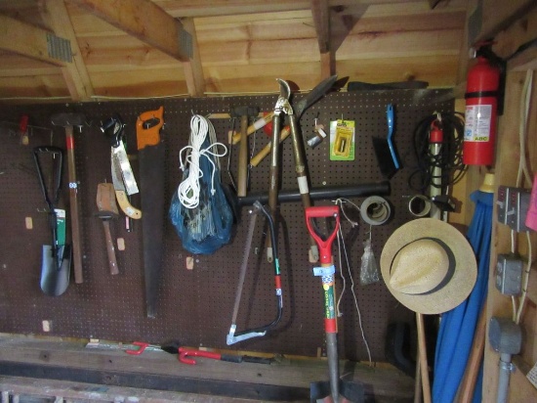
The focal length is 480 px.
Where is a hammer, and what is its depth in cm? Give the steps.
Location: (72, 184)
Endpoints: (68, 113), (78, 282)
Size in the image = √((78 − 68)² + (282 − 113)²) = 169 px
Real size ≈ 63.5 cm
Depth = focal length × real size / size in the image = 480 × 63.5 / 169 = 180.4 cm
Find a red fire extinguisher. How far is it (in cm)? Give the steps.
Location: (480, 112)
Endpoints: (477, 164), (484, 57)
Size in the image = √((484 − 477)² + (164 − 57)²) = 107 px
Real size ≈ 30.4 cm
Depth = focal length × real size / size in the image = 480 × 30.4 / 107 = 136.4 cm
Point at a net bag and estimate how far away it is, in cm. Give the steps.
Location: (201, 194)
Endpoints: (199, 115), (202, 253)
Size in the image = √((202 − 199)² + (253 − 115)²) = 138 px
Real size ≈ 49.3 cm
Depth = focal length × real size / size in the image = 480 × 49.3 / 138 = 171.5 cm
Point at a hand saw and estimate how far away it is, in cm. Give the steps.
Location: (121, 166)
Endpoints: (111, 117), (131, 217)
Size in the image = √((131 − 111)² + (217 − 117)²) = 102 px
Real size ≈ 38.6 cm
Depth = focal length × real size / size in the image = 480 × 38.6 / 102 = 181.6 cm
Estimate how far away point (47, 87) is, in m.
1.950
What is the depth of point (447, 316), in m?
1.517
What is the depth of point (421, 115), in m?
1.638
